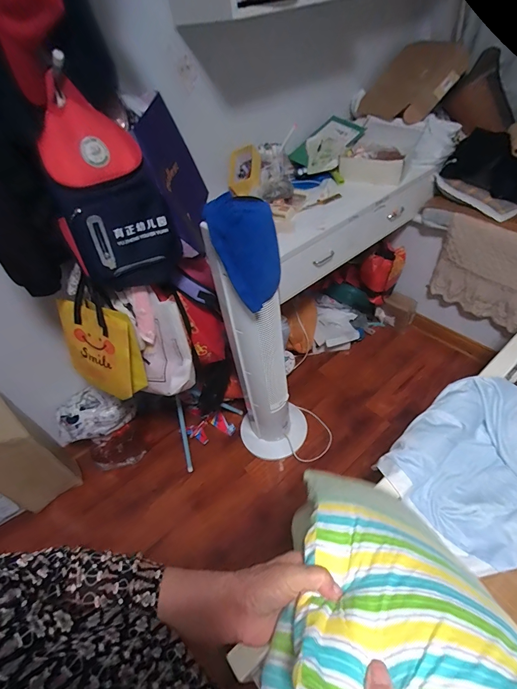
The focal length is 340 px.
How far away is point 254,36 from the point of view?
1026 millimetres

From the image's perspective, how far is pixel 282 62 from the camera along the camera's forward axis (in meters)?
1.170

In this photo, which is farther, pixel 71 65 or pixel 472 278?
pixel 472 278

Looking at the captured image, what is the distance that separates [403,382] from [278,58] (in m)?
1.374

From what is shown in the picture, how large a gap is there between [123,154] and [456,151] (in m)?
1.246

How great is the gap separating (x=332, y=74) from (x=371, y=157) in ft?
1.233

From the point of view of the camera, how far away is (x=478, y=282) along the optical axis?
4.535 feet

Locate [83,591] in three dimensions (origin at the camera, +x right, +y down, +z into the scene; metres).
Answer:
(-0.169, 0.238, 0.329)

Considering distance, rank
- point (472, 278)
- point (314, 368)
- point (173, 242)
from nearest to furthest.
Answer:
1. point (173, 242)
2. point (472, 278)
3. point (314, 368)

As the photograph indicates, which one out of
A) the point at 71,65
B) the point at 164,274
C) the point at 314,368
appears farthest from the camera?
the point at 314,368

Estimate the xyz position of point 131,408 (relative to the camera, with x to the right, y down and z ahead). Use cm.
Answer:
(-52.6, 26.5, 141.6)

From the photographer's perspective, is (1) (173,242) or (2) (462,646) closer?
(2) (462,646)

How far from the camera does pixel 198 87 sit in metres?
1.057

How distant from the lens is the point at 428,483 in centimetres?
89.0

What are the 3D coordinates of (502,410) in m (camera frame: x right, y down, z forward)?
(0.680, 0.184, 0.952)

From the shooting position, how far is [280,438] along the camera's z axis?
4.730 feet

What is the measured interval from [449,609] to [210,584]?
0.710 ft

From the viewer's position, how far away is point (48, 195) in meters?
0.690

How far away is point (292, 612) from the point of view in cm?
32.0

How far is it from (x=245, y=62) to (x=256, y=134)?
29.2 centimetres

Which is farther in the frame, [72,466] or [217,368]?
[72,466]

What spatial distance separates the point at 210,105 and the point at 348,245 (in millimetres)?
666

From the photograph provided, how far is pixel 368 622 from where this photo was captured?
28.5 centimetres
